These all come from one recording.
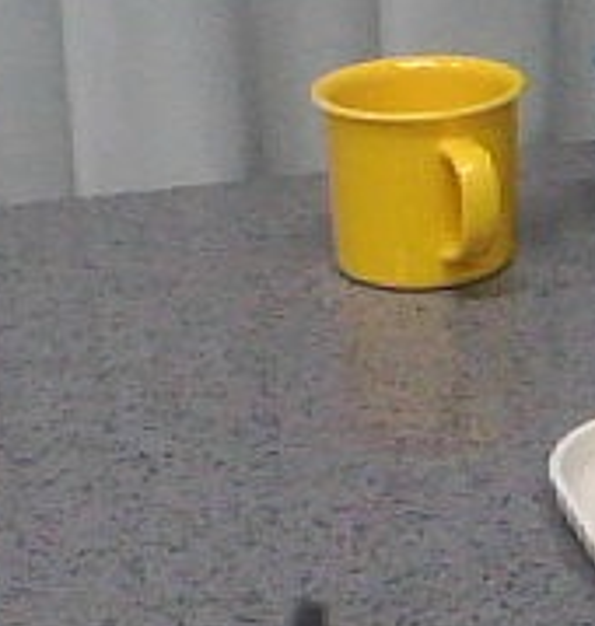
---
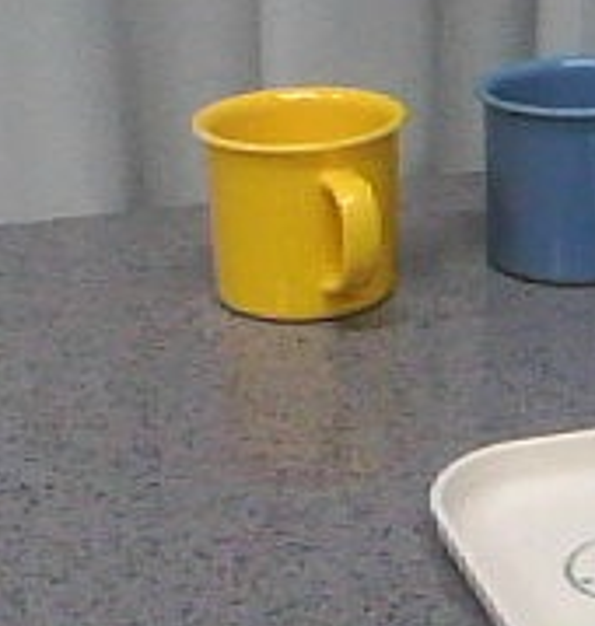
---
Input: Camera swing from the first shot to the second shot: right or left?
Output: Right.
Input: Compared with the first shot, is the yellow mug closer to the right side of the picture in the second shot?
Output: No.
